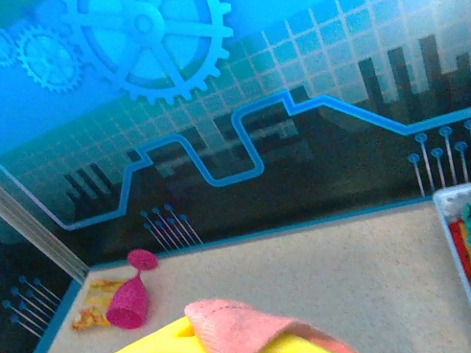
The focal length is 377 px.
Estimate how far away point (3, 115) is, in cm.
78.9
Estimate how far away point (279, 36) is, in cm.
57.0
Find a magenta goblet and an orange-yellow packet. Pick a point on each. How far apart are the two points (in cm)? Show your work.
Magenta goblet: at (128, 297), depth ≈ 80.3 cm
Orange-yellow packet: at (88, 317), depth ≈ 88.2 cm
Offset in the image plane ≈ 13.7 cm
Depth offset = 88.2 - 80.3 = 7.9 cm
Distance = √(offset in the image plane² + depth offset²) = √(13.7² + 7.9²) = 15.8 cm
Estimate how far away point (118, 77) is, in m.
0.673
